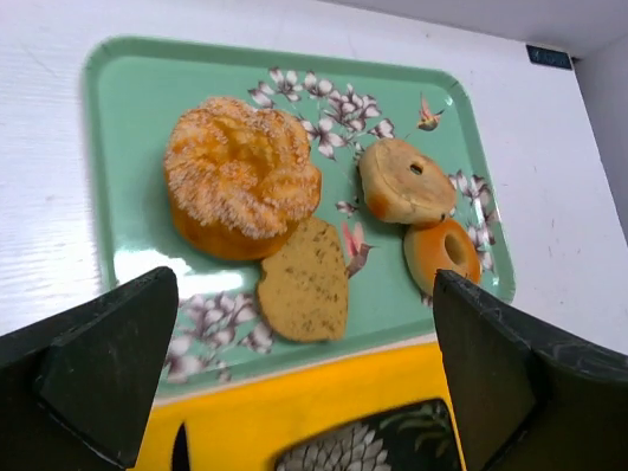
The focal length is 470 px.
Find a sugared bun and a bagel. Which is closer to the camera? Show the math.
Sugared bun: pixel (240, 181), depth: about 35.1 cm
Bagel: pixel (406, 181), depth: about 45.4 cm
Depths: 35.1 < 45.4
Closer to the camera: sugared bun
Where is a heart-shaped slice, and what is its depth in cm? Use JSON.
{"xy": [303, 282], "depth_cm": 41.7}
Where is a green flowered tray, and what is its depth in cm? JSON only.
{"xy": [128, 152], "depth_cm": 39.6}
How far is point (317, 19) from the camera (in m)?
0.528
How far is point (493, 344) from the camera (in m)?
0.094
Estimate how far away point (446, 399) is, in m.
0.480
